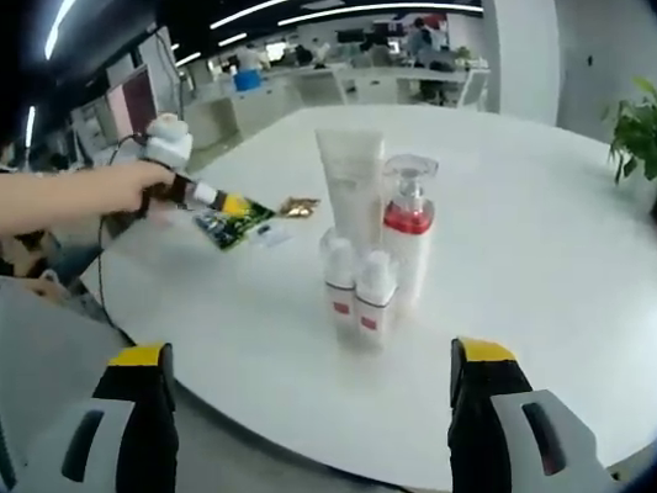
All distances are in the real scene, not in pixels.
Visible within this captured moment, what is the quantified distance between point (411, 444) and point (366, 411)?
0.054 meters

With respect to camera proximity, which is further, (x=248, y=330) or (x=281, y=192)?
(x=281, y=192)

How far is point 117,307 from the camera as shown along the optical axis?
1.069 feet

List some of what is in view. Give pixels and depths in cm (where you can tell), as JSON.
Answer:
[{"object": "round white table", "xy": [538, 279]}, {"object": "potted plant", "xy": [648, 143]}, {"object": "red band", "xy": [411, 229]}, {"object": "tall white tube", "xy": [353, 186], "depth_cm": 21.6}]

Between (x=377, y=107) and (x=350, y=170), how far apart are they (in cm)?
95.0

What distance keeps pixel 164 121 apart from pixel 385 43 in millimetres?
4907

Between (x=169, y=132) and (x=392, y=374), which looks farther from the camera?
(x=169, y=132)

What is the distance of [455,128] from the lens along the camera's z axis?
2.309 ft

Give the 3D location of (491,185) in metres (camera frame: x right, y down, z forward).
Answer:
(0.327, -0.115, 0.439)

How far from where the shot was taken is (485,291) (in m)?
0.273

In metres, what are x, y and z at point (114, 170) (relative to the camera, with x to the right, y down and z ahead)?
(-0.262, -0.089, 0.230)

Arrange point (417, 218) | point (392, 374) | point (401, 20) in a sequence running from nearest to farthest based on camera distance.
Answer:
point (417, 218) < point (392, 374) < point (401, 20)

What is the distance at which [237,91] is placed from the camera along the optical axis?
99.95 inches

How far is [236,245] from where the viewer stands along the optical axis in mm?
407

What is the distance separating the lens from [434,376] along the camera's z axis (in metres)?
0.215

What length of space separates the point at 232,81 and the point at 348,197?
331.9cm

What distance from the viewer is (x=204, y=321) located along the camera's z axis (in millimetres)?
300

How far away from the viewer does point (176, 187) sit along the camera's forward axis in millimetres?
315
